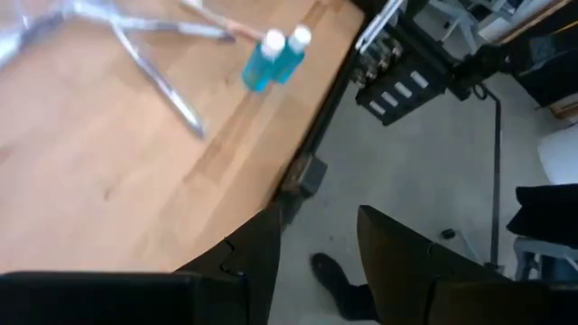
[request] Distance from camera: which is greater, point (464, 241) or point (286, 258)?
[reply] point (464, 241)
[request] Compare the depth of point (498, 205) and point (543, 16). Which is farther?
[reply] point (543, 16)
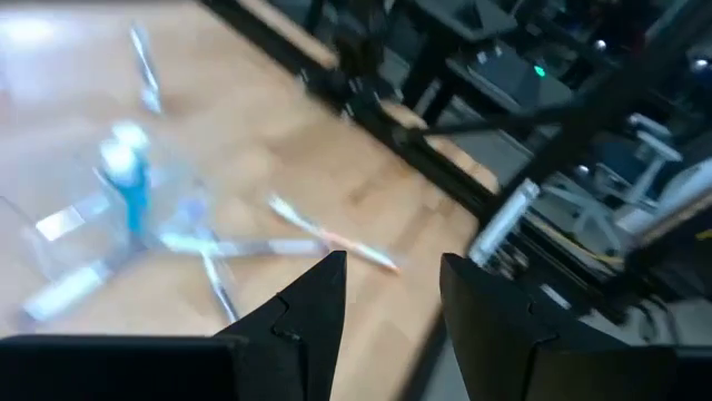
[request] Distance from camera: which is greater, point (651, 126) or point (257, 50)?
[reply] point (651, 126)
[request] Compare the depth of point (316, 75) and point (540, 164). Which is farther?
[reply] point (316, 75)
